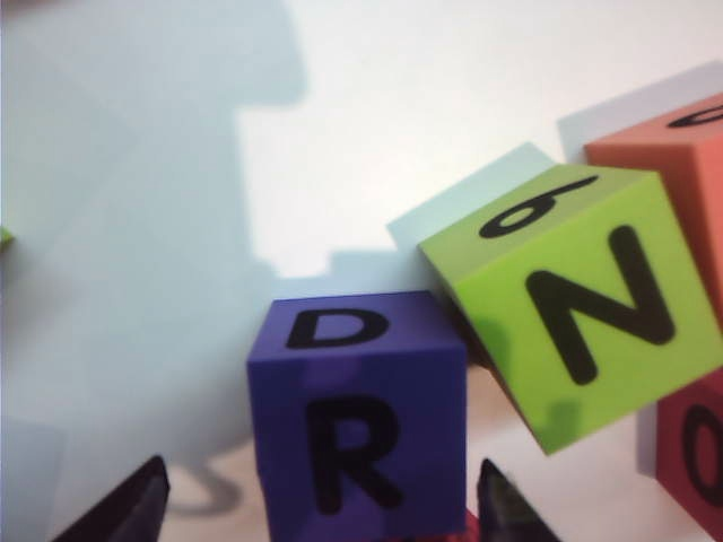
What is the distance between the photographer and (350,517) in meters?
0.126

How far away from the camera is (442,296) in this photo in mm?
166

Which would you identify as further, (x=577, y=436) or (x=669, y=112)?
(x=669, y=112)

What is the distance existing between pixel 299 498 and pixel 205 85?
0.373 feet

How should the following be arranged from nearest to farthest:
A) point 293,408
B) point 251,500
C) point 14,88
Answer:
point 293,408 < point 14,88 < point 251,500

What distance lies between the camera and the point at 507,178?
0.519ft

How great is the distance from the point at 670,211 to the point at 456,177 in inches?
2.43

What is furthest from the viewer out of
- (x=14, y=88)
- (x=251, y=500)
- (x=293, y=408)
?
(x=251, y=500)

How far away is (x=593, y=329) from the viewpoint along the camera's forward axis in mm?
117

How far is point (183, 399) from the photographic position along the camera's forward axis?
0.169 metres

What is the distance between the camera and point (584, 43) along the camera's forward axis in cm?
15.0

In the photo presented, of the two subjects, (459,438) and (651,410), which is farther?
(651,410)

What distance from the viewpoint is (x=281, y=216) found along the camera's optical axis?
15.7 centimetres

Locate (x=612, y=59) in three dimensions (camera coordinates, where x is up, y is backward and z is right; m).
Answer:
(0.063, -0.151, 0.071)

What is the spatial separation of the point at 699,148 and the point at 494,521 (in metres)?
0.086

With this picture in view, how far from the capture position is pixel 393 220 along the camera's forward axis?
0.159 meters

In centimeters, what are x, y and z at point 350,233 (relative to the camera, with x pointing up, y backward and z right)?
(1.2, -15.9, -0.6)

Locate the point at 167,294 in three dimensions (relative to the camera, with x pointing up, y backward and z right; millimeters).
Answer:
(-7, -160, -63)

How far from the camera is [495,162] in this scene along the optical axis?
0.157m

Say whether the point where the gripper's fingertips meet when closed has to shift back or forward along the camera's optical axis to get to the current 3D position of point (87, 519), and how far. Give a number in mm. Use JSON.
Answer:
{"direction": "back", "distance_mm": 18}

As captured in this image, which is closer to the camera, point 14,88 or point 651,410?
point 14,88

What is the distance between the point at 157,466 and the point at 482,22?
138mm

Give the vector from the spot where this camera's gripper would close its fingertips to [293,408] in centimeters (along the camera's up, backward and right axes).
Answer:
(0.7, -2.3, -0.9)

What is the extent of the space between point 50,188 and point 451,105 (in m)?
0.120

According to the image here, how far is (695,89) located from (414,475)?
140 mm

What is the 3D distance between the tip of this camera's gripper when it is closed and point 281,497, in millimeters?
34

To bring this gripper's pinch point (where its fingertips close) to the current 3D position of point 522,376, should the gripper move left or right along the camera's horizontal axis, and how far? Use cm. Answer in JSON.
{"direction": "right", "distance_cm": 4.4}
